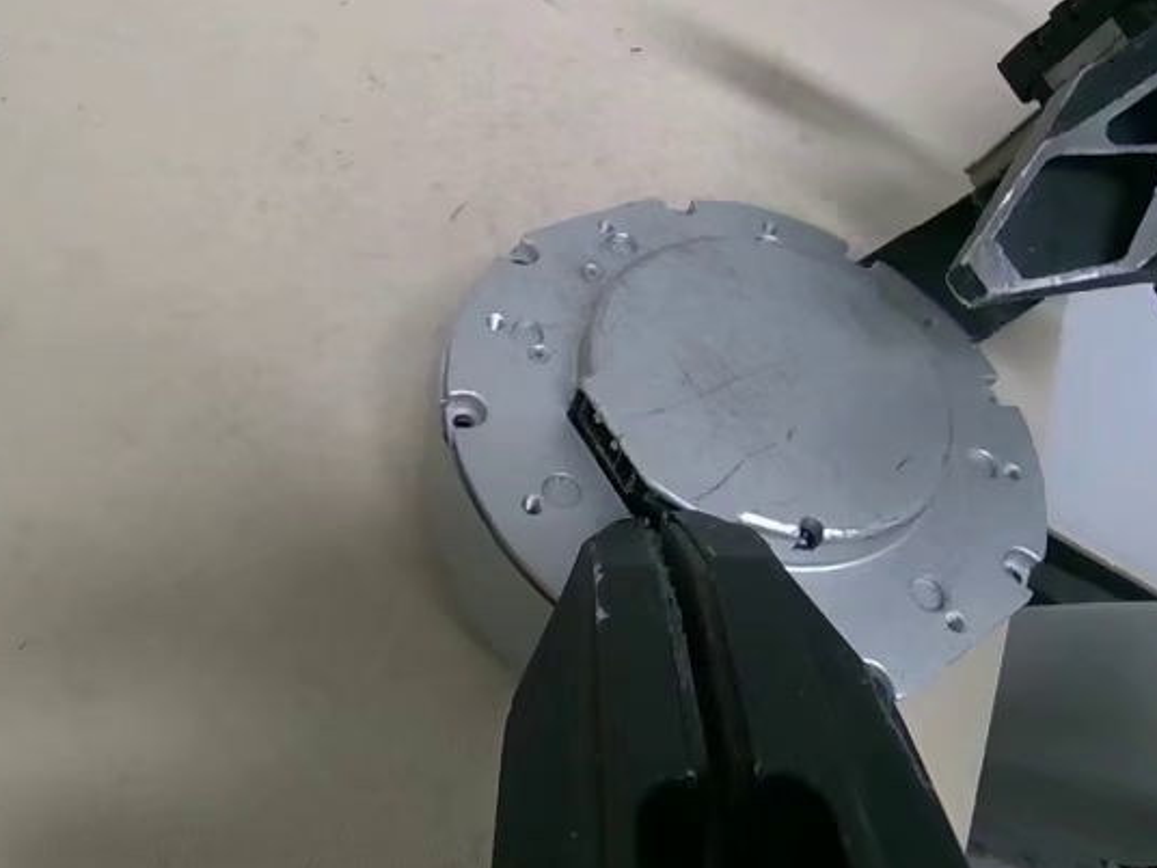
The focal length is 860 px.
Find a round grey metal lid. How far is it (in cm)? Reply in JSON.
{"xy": [784, 389], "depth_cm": 11.9}
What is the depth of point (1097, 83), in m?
0.115
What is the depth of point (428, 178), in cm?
17.1
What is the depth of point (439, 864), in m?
0.108
